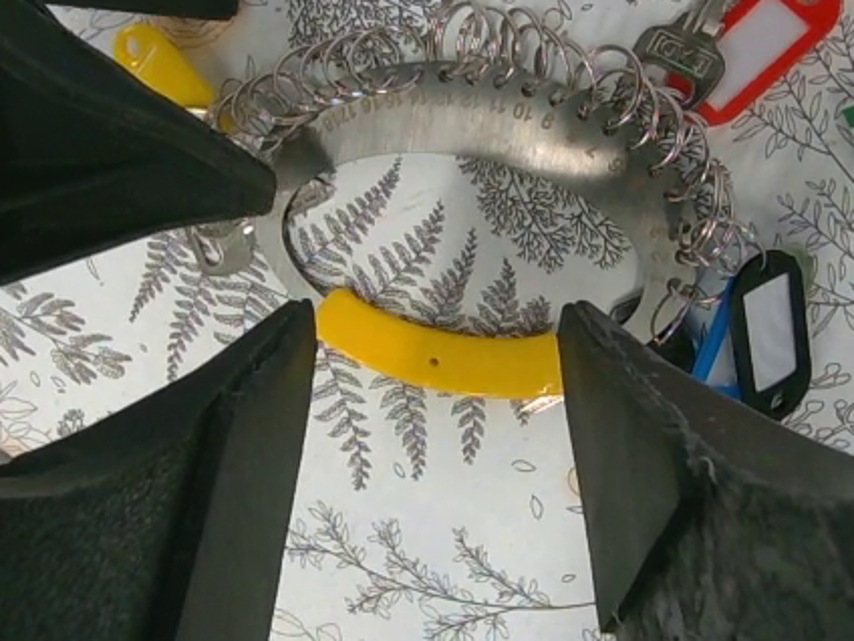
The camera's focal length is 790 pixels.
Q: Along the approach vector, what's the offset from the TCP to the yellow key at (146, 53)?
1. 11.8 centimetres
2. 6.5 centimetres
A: 1. 11.8 centimetres
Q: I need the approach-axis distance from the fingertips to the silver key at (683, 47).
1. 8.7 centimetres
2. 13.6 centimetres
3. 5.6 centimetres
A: 1. 8.7 centimetres
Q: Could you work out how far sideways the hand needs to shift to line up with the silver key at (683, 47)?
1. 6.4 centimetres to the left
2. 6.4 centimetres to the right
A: 2. 6.4 centimetres to the right
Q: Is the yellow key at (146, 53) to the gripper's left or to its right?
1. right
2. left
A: 2. left
